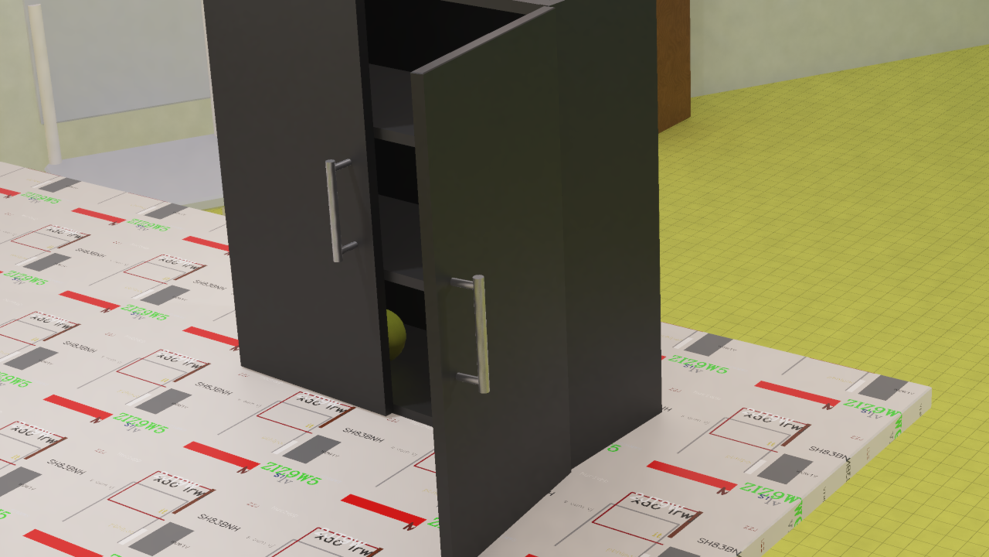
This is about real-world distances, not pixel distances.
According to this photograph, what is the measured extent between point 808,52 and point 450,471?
4520 millimetres

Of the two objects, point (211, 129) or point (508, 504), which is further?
point (211, 129)

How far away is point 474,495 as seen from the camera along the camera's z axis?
201.8 cm

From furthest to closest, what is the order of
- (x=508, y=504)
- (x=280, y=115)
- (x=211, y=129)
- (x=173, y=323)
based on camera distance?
(x=211, y=129), (x=173, y=323), (x=280, y=115), (x=508, y=504)

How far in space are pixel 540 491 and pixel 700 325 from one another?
7.975 feet

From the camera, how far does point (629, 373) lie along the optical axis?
2.269 m

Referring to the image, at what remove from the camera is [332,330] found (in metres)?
2.372

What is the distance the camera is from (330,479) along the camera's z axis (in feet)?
7.296

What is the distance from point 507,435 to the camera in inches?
81.11

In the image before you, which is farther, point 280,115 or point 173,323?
point 173,323

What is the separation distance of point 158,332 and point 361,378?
0.395 meters

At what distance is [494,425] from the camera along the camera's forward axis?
2031mm

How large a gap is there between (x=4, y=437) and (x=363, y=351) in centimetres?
44.3

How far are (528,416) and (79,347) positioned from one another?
0.770 metres

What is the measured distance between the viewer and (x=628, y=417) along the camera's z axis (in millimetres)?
2288

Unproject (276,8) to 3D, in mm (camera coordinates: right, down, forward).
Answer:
(-249, -308, 2252)

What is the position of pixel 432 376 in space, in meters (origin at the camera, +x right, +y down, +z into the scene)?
(-0.061, 0.096, 1.928)

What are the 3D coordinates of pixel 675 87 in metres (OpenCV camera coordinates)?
(0.538, -0.568, 5.857)

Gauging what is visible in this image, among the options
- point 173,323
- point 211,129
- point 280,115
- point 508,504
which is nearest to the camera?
point 508,504

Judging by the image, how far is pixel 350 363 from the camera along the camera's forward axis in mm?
2370

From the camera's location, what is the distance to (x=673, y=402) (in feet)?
7.758

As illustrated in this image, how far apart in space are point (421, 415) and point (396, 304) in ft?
0.917

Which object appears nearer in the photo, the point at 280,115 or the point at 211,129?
the point at 280,115
